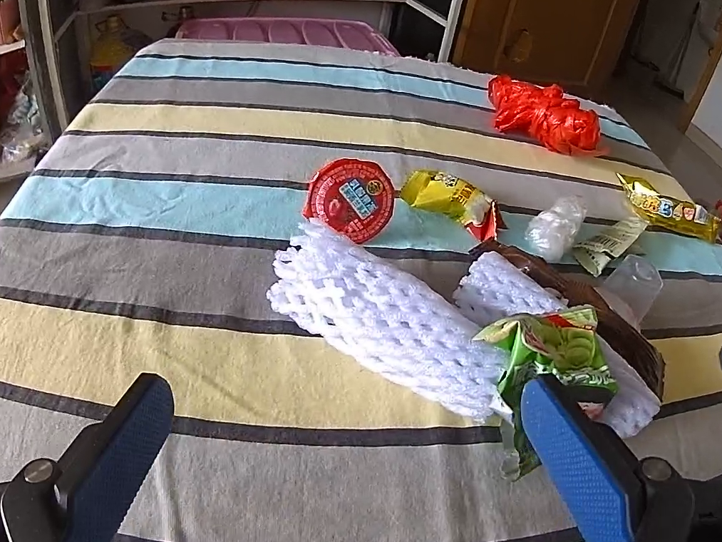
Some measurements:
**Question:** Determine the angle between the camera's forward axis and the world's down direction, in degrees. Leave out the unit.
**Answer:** 43

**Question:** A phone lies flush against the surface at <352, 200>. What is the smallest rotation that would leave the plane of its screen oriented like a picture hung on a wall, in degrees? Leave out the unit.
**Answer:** 20

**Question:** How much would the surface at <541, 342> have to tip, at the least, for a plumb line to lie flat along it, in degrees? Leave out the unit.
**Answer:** 63

